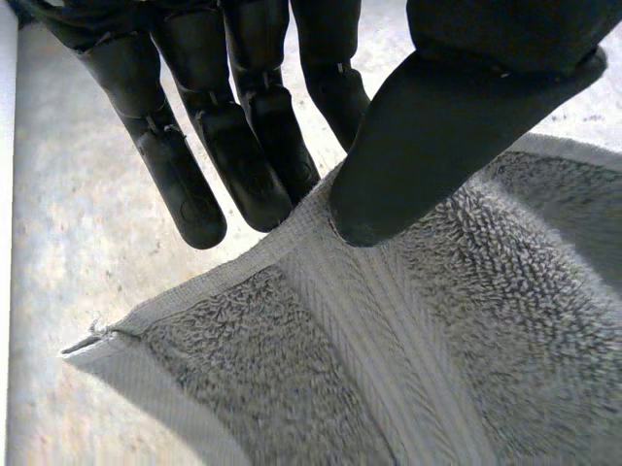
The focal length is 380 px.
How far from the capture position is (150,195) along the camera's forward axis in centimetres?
66.9

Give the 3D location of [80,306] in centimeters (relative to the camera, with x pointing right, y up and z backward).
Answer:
(-35.3, -10.7, -57.7)

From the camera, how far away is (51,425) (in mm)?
489

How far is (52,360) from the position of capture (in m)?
0.536

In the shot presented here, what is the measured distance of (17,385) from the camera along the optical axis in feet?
1.710

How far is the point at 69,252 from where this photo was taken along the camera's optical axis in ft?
2.059

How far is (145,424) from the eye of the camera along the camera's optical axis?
1.560ft

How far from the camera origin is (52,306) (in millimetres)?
580

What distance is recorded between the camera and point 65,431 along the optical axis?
18.97 inches
